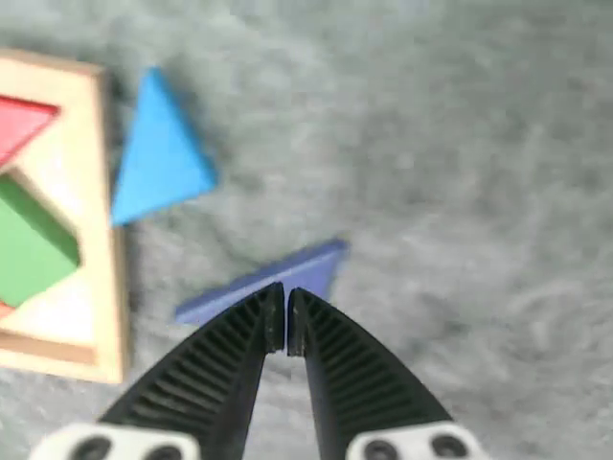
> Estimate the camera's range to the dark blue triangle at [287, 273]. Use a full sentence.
The dark blue triangle at [287, 273] sits 14.4 cm from the camera.
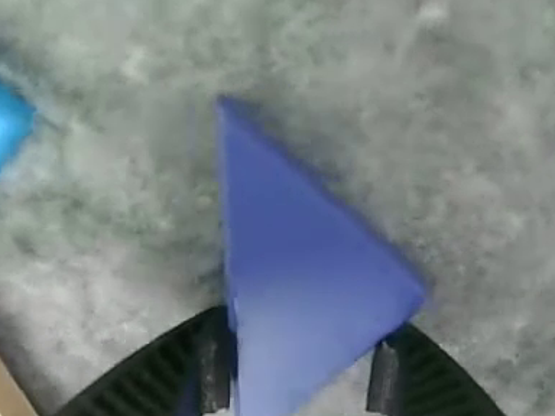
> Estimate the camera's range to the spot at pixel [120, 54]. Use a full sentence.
The spot at pixel [120, 54] sits 9.8 cm from the camera.
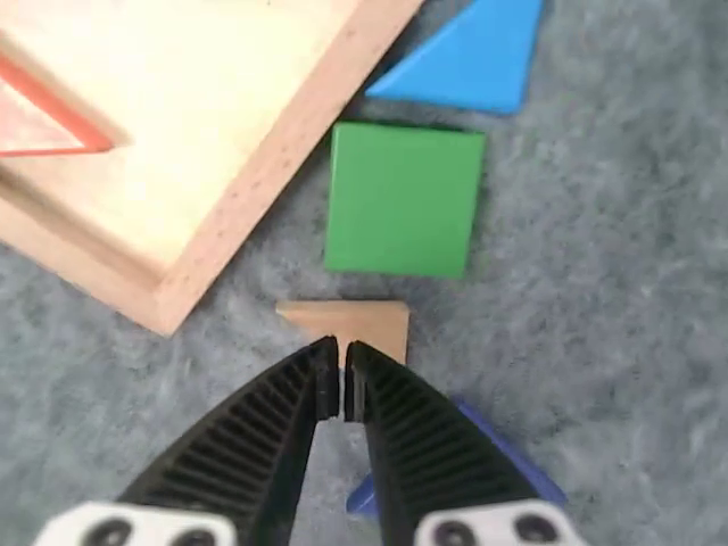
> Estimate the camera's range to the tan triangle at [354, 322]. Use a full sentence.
The tan triangle at [354, 322] sits 13.8 cm from the camera.
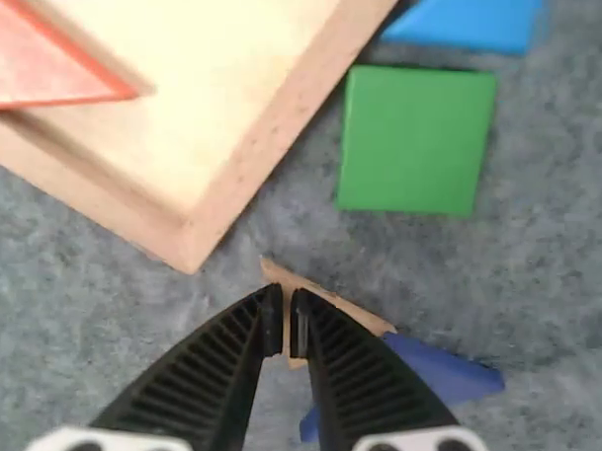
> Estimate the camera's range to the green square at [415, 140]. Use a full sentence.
The green square at [415, 140] sits 11.2 cm from the camera.
